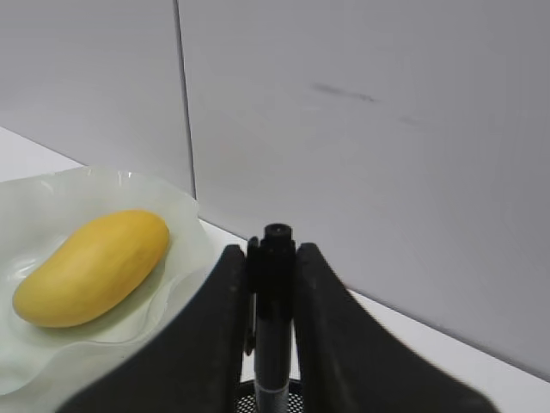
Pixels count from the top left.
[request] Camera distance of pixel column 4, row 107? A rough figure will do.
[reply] It's roughly 517 mm from the lens.
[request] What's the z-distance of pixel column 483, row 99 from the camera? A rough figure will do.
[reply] Estimated at 223 mm.
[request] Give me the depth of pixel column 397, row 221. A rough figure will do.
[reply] That's 290 mm.
